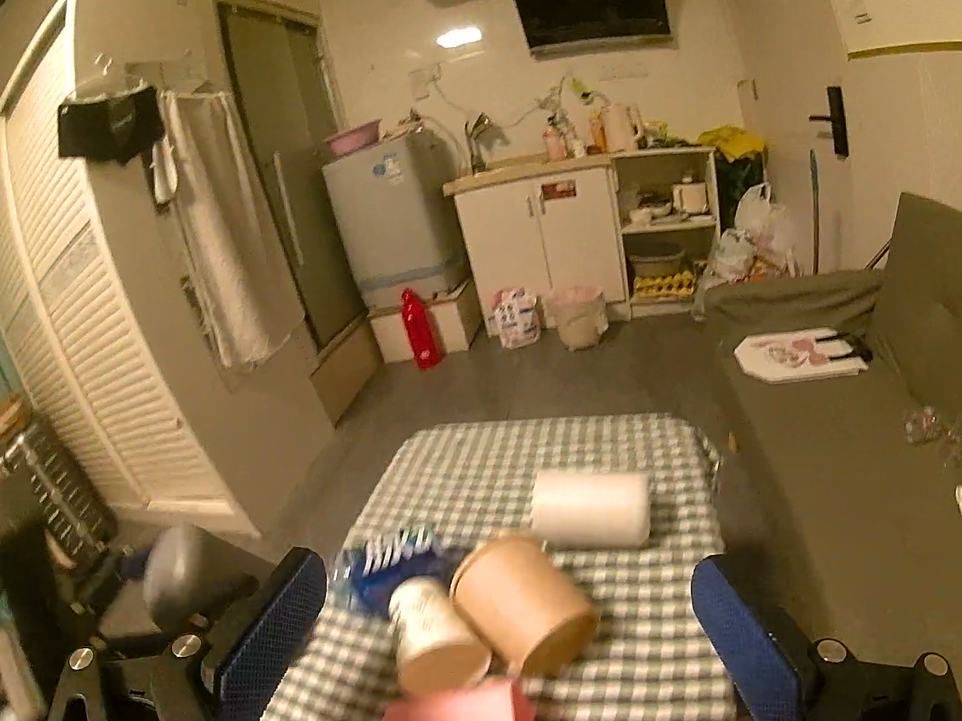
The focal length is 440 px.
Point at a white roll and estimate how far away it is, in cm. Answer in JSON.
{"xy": [576, 508], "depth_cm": 37.3}
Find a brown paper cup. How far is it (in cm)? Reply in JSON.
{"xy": [509, 589], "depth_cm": 29.7}
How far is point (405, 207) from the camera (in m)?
1.72
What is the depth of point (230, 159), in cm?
106.1
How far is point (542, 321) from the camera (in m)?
2.08
